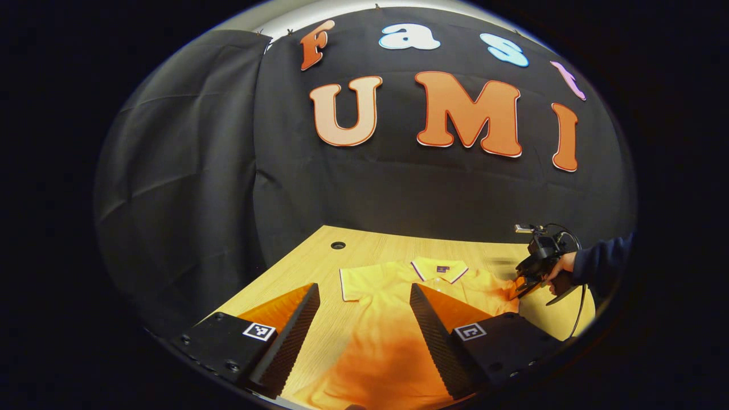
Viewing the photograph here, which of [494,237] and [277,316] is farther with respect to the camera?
[494,237]

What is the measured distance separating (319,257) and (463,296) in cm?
48.1

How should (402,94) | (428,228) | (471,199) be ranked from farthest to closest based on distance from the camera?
(428,228) → (471,199) → (402,94)

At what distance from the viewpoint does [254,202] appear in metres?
0.718

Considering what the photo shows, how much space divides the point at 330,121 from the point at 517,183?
744 millimetres

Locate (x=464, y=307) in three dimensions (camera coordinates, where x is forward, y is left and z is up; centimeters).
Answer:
(9.7, -7.1, -8.0)

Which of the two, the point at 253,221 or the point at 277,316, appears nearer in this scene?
the point at 277,316

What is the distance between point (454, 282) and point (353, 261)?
330 millimetres

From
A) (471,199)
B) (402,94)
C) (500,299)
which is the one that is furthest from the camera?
(471,199)

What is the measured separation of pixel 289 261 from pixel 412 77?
0.842 metres

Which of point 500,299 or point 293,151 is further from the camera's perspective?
point 293,151

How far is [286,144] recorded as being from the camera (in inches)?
26.73

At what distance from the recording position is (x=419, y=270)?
1.660 feet

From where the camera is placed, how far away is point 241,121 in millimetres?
592

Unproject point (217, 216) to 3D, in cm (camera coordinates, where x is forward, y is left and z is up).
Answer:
(56.2, 59.4, -3.8)

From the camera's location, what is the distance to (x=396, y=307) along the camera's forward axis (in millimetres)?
372

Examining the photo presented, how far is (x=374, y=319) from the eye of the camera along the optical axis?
0.339 m

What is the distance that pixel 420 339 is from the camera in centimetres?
27.1

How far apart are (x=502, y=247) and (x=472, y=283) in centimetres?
30.7

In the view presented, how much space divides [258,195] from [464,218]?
86.3 centimetres

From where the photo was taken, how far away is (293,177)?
719 millimetres

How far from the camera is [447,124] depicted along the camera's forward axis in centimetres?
48.3

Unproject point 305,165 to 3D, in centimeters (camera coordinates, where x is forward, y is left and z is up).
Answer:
(71.3, 24.5, 20.4)
